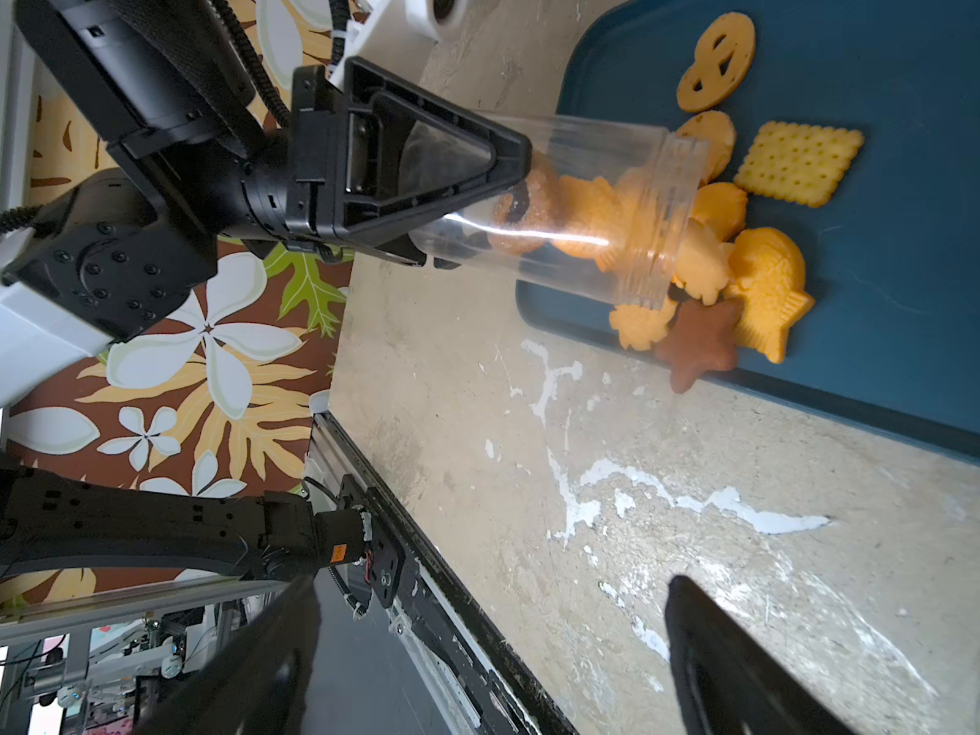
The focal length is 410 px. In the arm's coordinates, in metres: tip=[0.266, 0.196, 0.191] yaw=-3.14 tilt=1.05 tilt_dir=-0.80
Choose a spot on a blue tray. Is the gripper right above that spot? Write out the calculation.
Blue tray: pixel (933, 348)
Where the gripper would land: (770, 528)
Error right in the image ≈ 0.068 m
Error up in the image ≈ 0.073 m
Image right, in the arm's axes = (cos(yaw), sin(yaw)) = (cos(-3.14), sin(-3.14)) = (-1.000, -0.002)
Image up, in the arm's axes = (-sin(yaw), cos(yaw)) = (0.002, -1.000)
Move = error right × image right + error up × image up = 0.068 × (-1.000, -0.002) + 0.073 × (0.002, -1.000) = (-0.068, -0.073) m
New position = tip + move = (0.266, 0.196) + (-0.068, -0.073) = (0.198, 0.123) m
Length of the move = √((-0.068)² + (-0.073)²) = 0.100 m
Lined up (within 0.02 m)? 0.100 ≥ 0.02, so no
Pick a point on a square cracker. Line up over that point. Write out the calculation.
Square cracker: pixel (798, 159)
Where the gripper would land: (770, 528)
Error right in the image ≈ 0.038 m
Error up in the image ≈ 0.165 m
Image right, in the arm's axes = (cos(yaw), sin(yaw)) = (cos(-3.14), sin(-3.14)) = (-1.000, -0.002)
Image up, in the arm's axes = (-sin(yaw), cos(yaw)) = (0.002, -1.000)
Move = error right × image right + error up × image up = 0.038 × (-1.000, -0.002) + 0.165 × (0.002, -1.000) = (-0.038, -0.165) m
New position = tip + move = (0.266, 0.196) + (-0.038, -0.165) = (0.228, 0.031) m
Length of the move = √((-0.038)² + (-0.165)²) = 0.169 m
Already lined up (within 0.02 m)? 0.169 ≥ 0.02, so no
